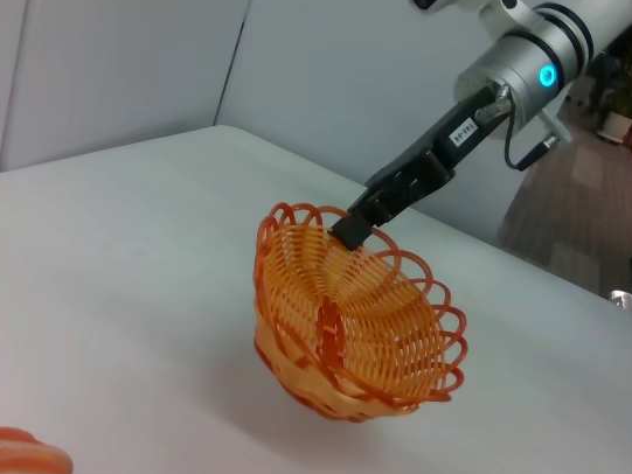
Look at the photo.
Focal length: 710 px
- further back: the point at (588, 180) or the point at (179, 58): The point at (588, 180)
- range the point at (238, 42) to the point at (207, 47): 0.083 m
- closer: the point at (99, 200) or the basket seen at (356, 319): The basket seen at (356, 319)
